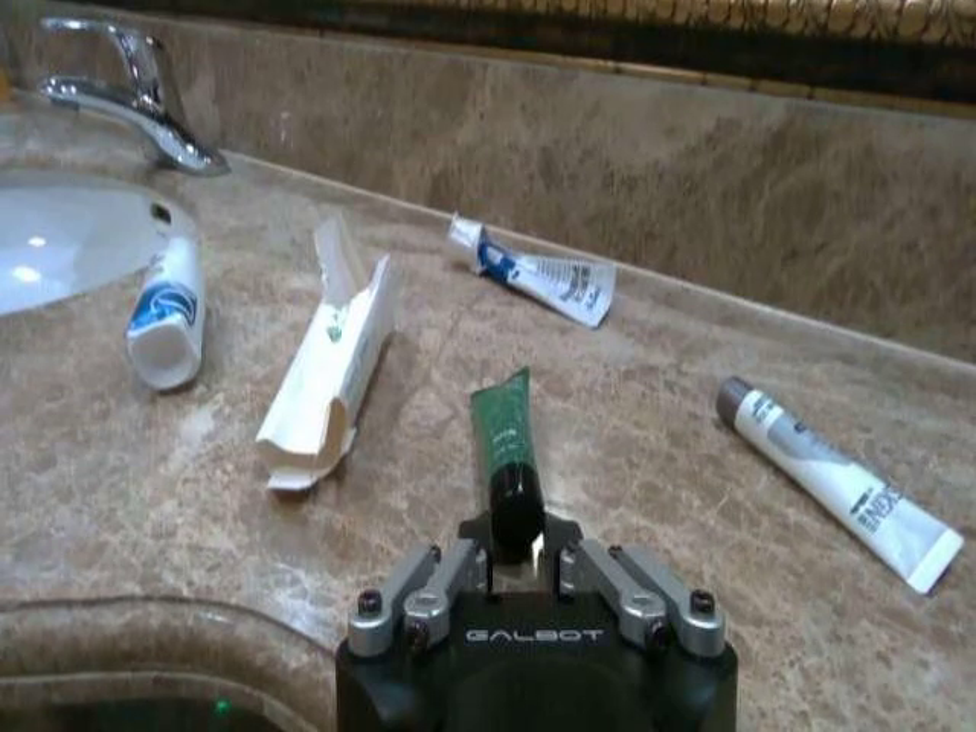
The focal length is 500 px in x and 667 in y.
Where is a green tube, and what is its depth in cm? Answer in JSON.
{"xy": [499, 407], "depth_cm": 25.9}
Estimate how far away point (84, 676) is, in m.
0.20
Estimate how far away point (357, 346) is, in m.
0.26
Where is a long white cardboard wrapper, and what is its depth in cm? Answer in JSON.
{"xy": [307, 433], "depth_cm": 25.0}
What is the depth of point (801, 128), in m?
0.35
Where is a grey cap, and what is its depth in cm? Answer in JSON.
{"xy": [734, 389], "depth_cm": 28.8}
